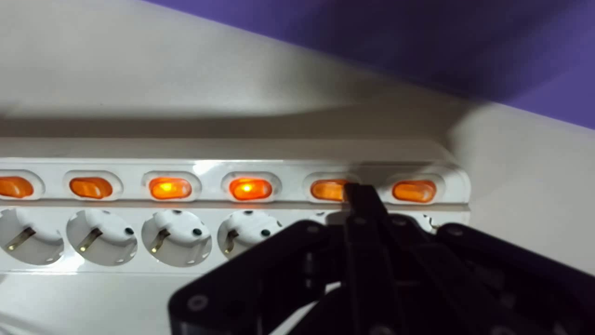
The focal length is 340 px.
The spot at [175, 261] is 4.3 cm above the table.
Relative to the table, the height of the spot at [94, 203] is 4.1 cm.
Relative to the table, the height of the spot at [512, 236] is 0.0 cm.
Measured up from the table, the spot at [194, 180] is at 4.2 cm.
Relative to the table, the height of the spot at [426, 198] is 4.4 cm.
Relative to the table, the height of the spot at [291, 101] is 0.0 cm.
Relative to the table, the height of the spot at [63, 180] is 4.1 cm.
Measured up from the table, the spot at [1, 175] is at 4.0 cm.
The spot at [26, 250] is 4.2 cm above the table.
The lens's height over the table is 19.1 cm.
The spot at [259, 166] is 4.3 cm above the table.
